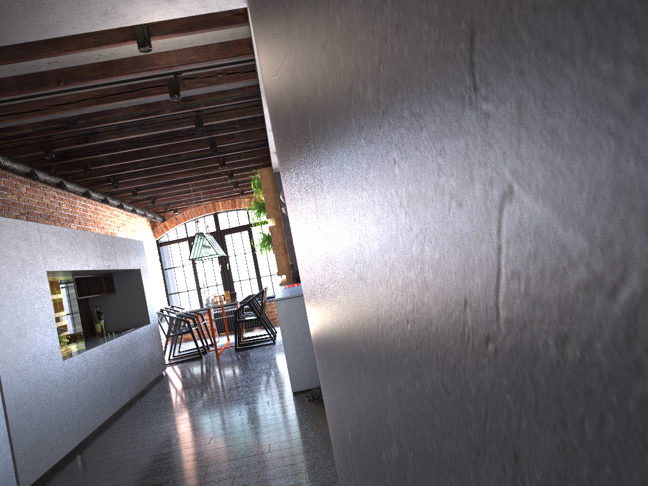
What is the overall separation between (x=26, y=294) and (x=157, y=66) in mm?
1864

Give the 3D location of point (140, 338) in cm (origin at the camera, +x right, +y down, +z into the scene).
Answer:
(-216, 112, 662)

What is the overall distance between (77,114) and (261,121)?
186 centimetres

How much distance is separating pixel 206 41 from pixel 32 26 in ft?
4.74

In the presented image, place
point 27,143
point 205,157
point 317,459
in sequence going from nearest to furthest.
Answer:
point 317,459, point 27,143, point 205,157

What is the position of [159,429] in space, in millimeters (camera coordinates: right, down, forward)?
(-1321, 1503, 4522)

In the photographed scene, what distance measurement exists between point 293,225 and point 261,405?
3.02 meters

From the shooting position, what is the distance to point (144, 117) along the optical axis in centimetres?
492

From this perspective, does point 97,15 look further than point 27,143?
No

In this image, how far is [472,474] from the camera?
0.19 m

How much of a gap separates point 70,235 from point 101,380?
1351 mm

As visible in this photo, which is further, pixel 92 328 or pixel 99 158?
pixel 92 328

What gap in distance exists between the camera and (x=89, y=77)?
3.88 metres

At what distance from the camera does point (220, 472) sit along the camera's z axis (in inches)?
128

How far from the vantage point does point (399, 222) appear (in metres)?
0.23

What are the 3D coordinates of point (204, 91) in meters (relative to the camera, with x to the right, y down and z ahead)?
(-1.04, -1.32, 4.90)

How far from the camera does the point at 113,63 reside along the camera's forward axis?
390 centimetres

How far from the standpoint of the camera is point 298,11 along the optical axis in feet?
1.52

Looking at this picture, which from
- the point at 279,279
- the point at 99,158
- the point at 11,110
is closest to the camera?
the point at 11,110

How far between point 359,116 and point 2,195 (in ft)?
19.8

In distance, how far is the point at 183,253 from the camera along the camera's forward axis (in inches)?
1853

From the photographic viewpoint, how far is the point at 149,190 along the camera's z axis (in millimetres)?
8490

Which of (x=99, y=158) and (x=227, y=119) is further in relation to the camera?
(x=99, y=158)
